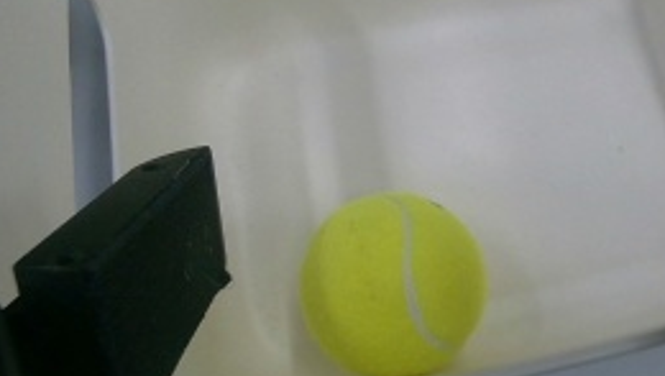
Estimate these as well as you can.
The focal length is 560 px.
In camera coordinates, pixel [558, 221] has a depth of 0.238 metres.
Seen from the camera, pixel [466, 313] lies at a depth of 0.196 metres.
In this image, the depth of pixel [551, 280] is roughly 0.229 metres.
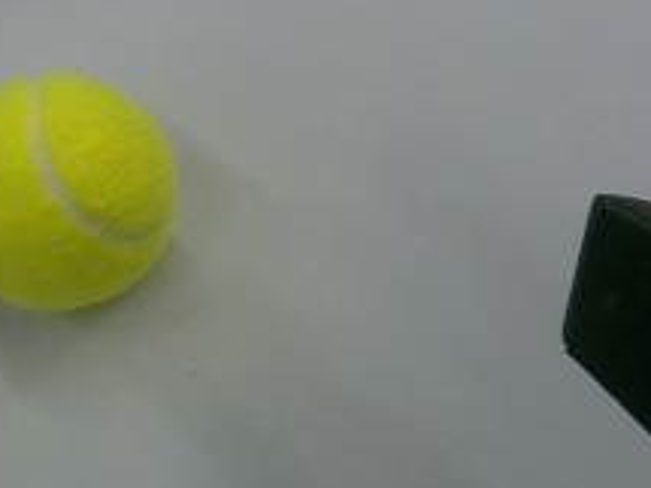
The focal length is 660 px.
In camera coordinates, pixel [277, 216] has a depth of 0.223 metres.
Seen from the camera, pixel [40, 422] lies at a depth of 0.176 metres.
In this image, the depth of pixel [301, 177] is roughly 0.233 metres.
